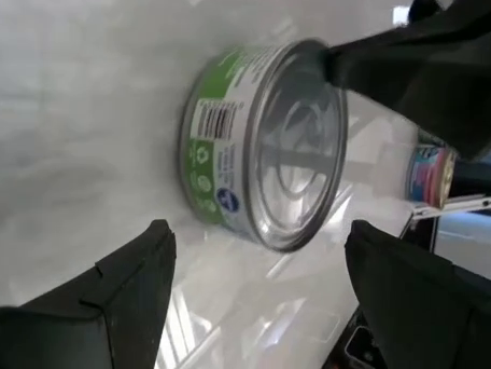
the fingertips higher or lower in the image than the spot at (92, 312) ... Higher.
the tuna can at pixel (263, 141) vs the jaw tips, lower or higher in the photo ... Higher.
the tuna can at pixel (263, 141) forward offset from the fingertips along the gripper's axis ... 1.3 centimetres.
